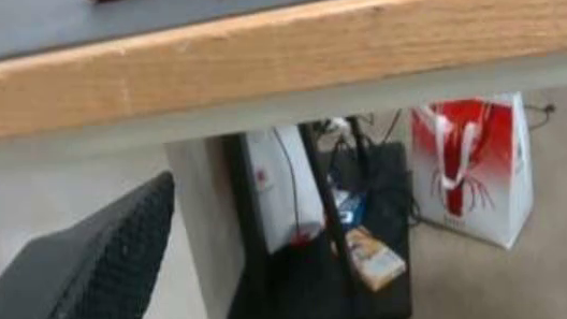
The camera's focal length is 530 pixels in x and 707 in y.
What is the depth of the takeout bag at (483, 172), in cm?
131.8
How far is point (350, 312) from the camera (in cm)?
111.1
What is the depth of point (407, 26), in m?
0.189
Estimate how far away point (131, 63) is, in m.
0.205
